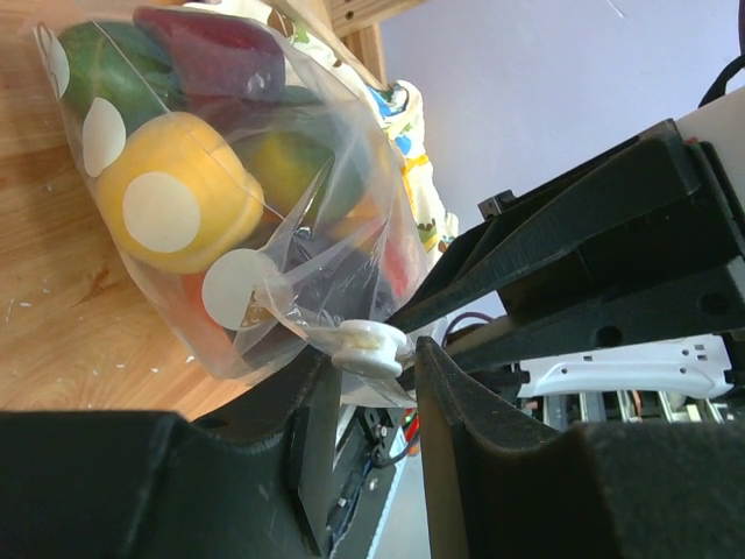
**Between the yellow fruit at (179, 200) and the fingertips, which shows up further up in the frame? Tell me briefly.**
The yellow fruit at (179, 200) is further up in the frame.

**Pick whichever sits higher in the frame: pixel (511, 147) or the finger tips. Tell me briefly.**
Pixel (511, 147) is higher in the frame.

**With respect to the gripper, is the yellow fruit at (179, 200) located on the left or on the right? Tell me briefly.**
Should be left.

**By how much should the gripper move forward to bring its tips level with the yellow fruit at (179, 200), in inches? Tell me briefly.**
Something like 2.1in.

